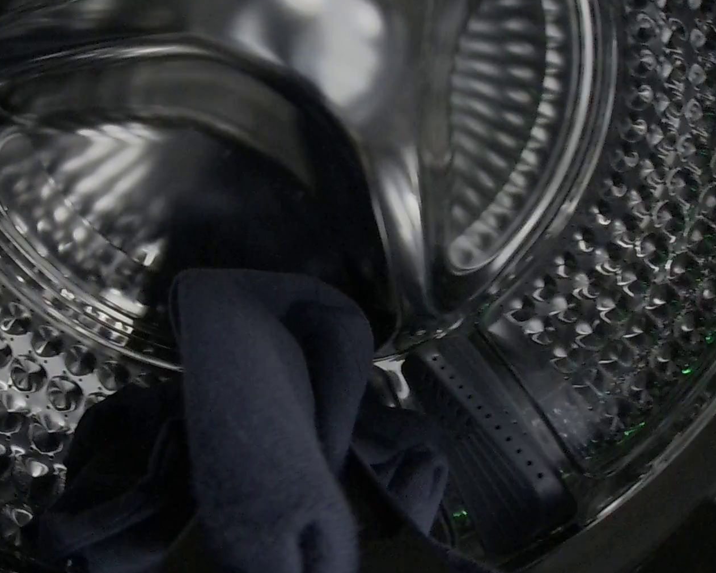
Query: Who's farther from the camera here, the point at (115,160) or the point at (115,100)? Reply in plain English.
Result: That would be the point at (115,160).
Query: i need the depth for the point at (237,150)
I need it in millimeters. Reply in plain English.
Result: It's about 141 mm away.
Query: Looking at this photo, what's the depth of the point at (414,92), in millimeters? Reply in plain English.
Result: The depth is 134 mm.
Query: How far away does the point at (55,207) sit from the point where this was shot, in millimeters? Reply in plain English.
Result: About 117 mm.
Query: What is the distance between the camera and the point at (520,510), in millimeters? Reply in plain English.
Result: Roughly 136 mm.
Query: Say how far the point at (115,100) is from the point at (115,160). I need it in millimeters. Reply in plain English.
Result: It's about 37 mm.
